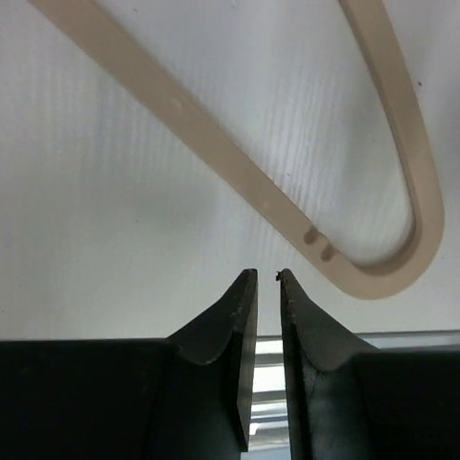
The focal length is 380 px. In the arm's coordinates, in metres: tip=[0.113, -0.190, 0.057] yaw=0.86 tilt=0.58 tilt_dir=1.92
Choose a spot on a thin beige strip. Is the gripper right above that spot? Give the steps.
Thin beige strip: pixel (84, 23)
Spot straight below the gripper: (237, 235)
Error right in the image ≈ -0.057 m
Error up in the image ≈ 0.096 m
Image right, in the arm's axes = (cos(yaw), sin(yaw)) = (cos(0.86), sin(0.86)) = (0.652, 0.758)
Image up, in the arm's axes = (-sin(yaw), cos(yaw)) = (-0.758, 0.652)
Move = error right * image right + error up * image up = -0.057 * (0.652, 0.758) + 0.096 * (-0.758, 0.652) = (-0.110, 0.019) m
New position = tip + move = (0.113, -0.190) + (-0.110, 0.019) = (0.003, -0.171) m
Length of the move = sqrt((-0.110)^2 + 0.019^2) = 0.112 m
Lined up (within 0.02 m)? 0.112 >= 0.02, so no
